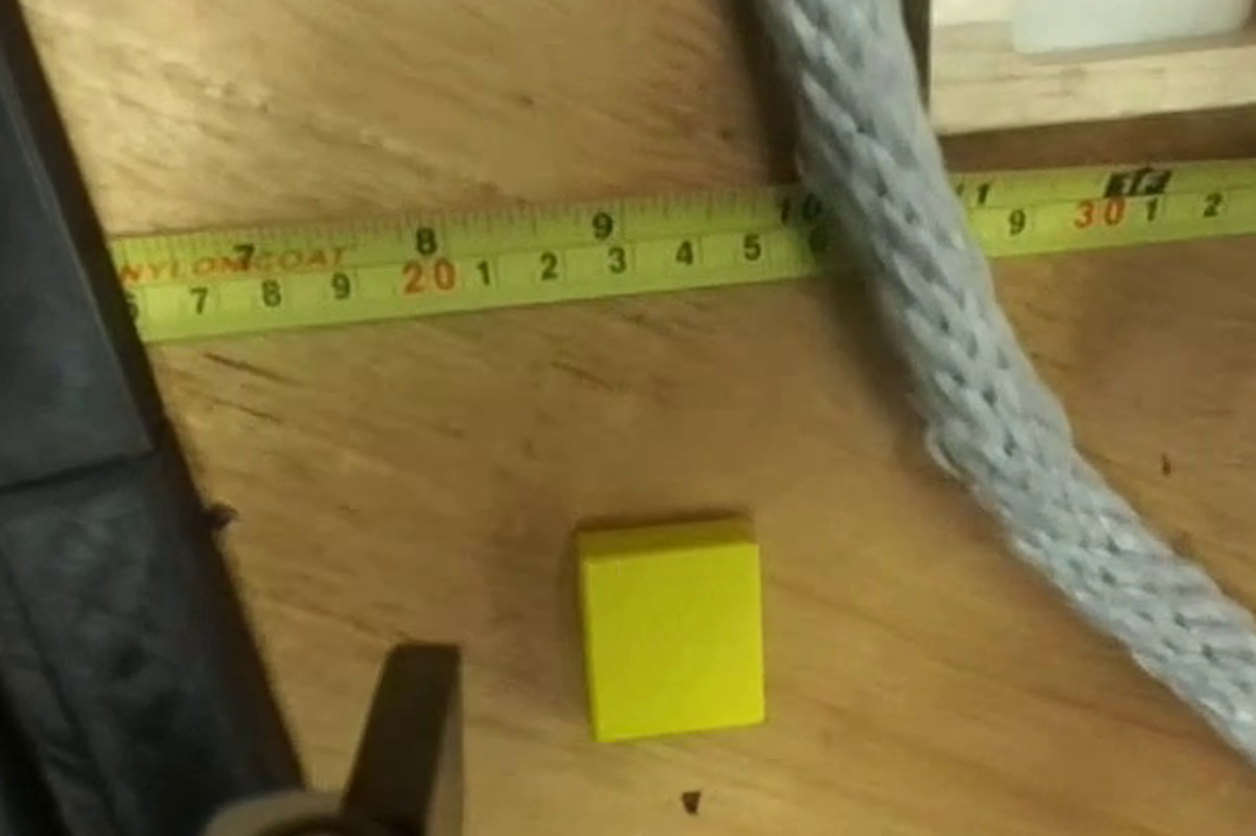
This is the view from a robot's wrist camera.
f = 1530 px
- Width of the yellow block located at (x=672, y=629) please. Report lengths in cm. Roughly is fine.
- roughly 3 cm
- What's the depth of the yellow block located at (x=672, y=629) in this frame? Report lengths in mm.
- roughly 231 mm
